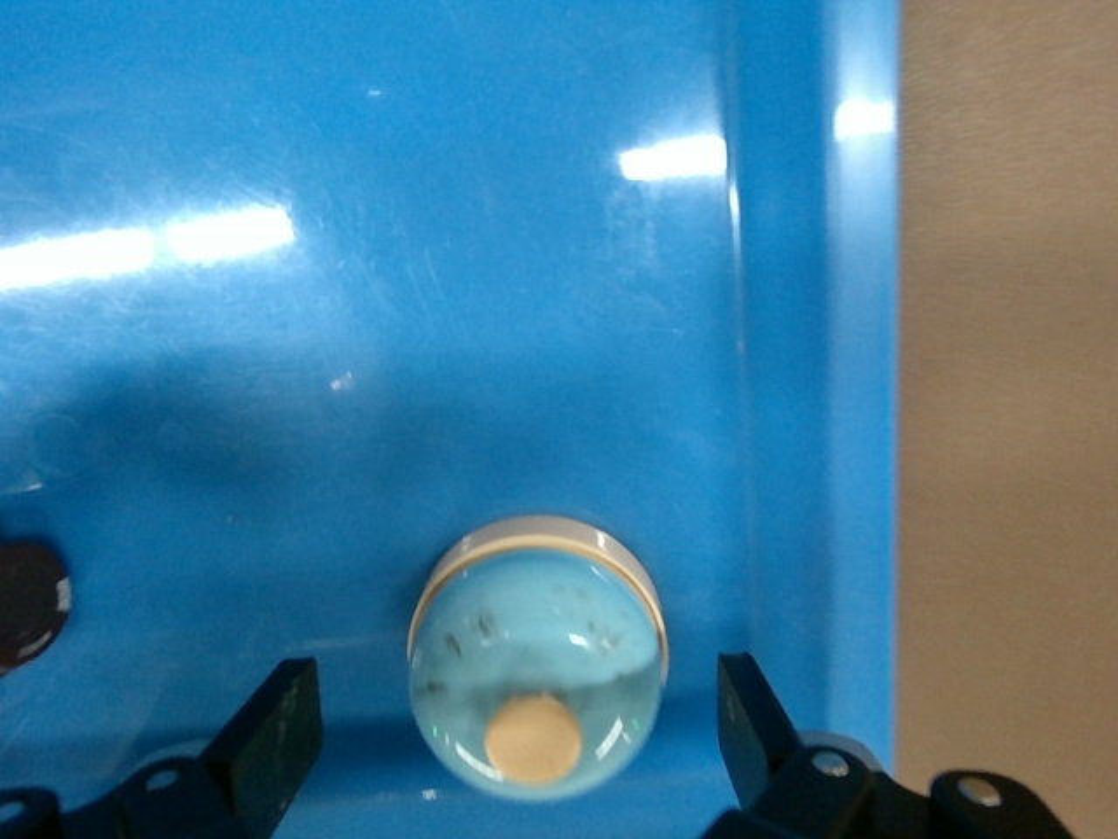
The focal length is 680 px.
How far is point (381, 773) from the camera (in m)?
0.184
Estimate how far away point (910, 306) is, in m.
0.162
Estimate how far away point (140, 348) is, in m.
0.162
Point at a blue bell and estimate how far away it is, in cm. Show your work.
Pixel: (537, 637)
Endpoints: (538, 516), (538, 801)
Size in pixels = 801 − 516 = 285 px
True size ≈ 6.2 cm
Distance from the camera = focal length × true size / size in pixels = 680 × 6.2 / 285 = 14.8 cm
